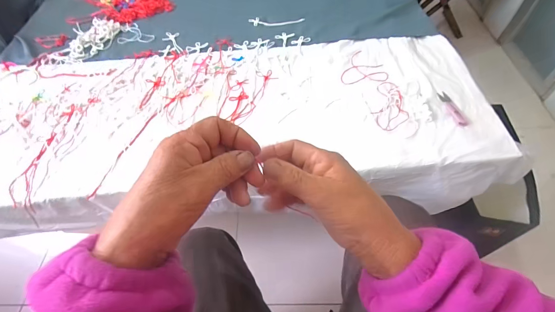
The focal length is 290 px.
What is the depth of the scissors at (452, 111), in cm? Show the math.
Opposite edges: (440, 93), (465, 126)
Real size across the view ≈ 9.0 cm
Size in pixels = sqrt((465 - 440)^2 + (126 - 93)^2) = 41 px
Distance from the camera = focal length * real size / size in pixels = 290 * 9.0 / 41 = 63.7 cm
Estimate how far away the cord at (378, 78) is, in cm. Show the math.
Opposite edges: (350, 57), (404, 122)
Real size across the view ≈ 19.8 cm
Size in pixels = sqrt((404 - 350)^2 + (122 - 57)^2) = 85 px
Distance from the camera = focal length * real size / size in pixels = 290 * 19.8 / 85 = 67.6 cm
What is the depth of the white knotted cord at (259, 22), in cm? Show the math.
Opposite edges: (248, 19), (303, 21)
Real size across the view ≈ 16.7 cm
Size in pixels = sqrt((303 - 248)^2 + (21 - 19)^2) = 55 px
Distance from the camera = focal length * real size / size in pixels = 290 * 16.7 / 55 = 88.1 cm
